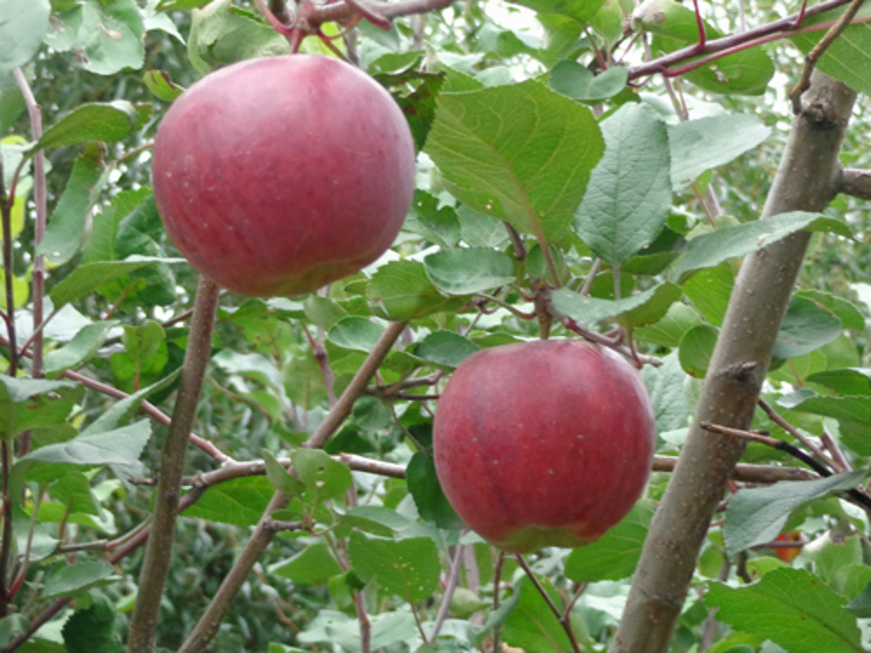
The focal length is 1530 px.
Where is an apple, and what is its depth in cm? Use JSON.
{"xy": [284, 173], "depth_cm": 43.6}
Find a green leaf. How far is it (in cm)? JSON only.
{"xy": [516, 154], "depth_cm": 49.9}
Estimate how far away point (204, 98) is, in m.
0.448
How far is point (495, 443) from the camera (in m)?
0.520
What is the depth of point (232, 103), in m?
0.443
